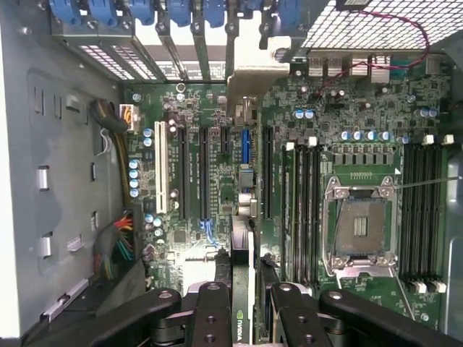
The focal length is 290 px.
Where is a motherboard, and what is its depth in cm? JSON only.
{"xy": [327, 169], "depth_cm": 28.3}
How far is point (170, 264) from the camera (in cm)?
28.3
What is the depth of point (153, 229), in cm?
28.0
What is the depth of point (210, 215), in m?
0.28
